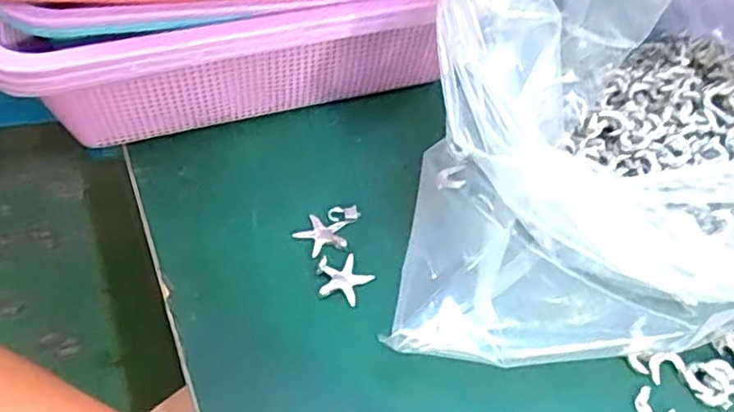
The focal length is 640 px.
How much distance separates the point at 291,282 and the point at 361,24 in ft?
0.471

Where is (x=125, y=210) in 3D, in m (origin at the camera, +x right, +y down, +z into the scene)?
(-0.453, 0.008, 1.203)

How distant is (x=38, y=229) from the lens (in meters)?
1.214

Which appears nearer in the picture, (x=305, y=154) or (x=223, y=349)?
(x=223, y=349)

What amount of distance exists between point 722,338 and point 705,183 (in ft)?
0.307

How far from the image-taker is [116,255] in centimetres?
113.6

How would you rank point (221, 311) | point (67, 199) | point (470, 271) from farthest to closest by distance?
point (67, 199) → point (221, 311) → point (470, 271)

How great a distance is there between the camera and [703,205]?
35.6 cm

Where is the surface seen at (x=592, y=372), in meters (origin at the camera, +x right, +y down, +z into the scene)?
(0.109, 0.081, 0.311)

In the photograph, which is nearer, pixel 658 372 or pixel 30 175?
pixel 658 372

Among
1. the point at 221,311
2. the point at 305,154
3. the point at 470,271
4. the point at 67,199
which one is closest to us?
the point at 470,271

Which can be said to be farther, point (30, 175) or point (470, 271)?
point (30, 175)

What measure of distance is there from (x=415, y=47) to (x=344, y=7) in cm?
6.3

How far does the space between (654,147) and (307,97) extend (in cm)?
21.0

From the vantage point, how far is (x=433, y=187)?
339 millimetres

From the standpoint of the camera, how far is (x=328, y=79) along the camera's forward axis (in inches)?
15.55

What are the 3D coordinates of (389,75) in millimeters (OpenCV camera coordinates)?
(15, -84, 416)

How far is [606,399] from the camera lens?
11.95 inches

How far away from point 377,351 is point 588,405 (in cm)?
10.2

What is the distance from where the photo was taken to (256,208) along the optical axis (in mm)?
367

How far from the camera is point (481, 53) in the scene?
0.302 m

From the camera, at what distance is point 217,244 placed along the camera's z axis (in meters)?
0.349

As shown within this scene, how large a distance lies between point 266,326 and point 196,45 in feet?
0.471
